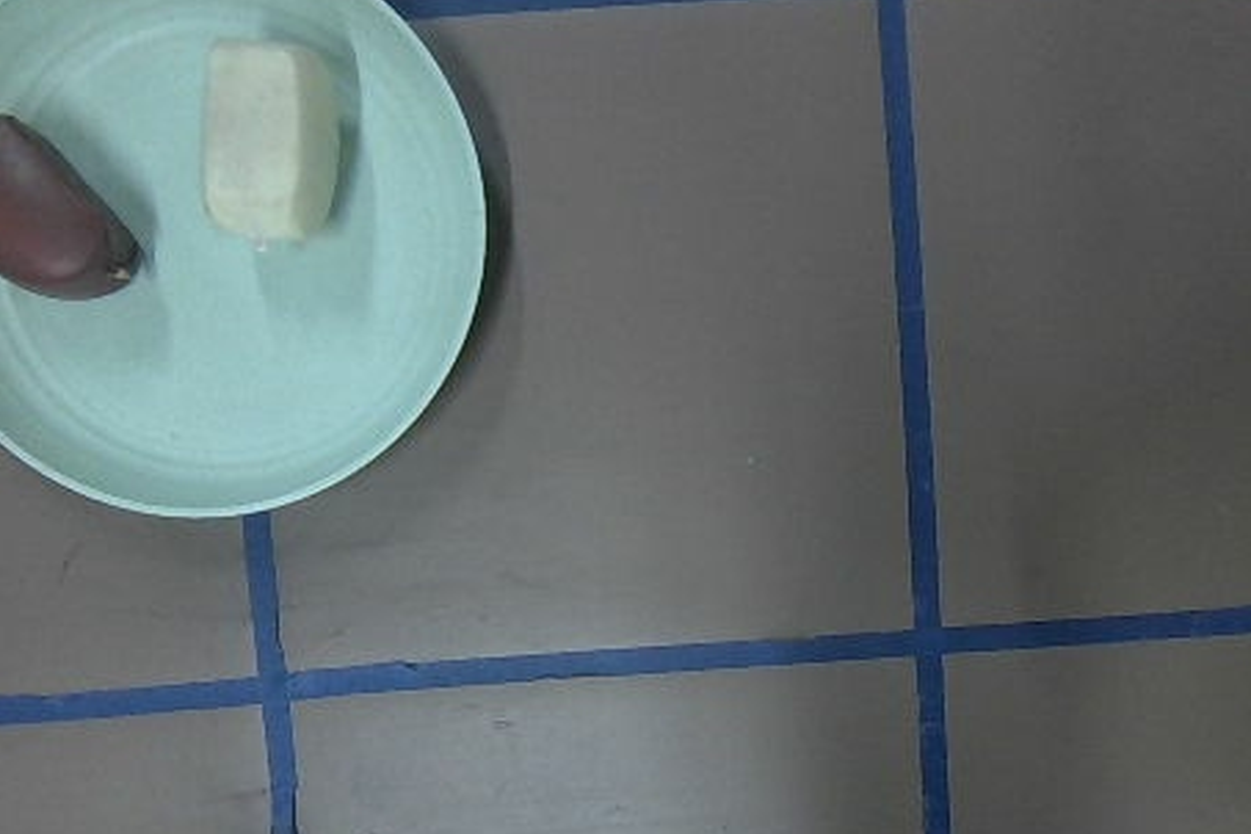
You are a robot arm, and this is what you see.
Query: How far should the jaws open to grab the bun at (272,142), in centimetres? Leave out the unit.
Result: 4.2
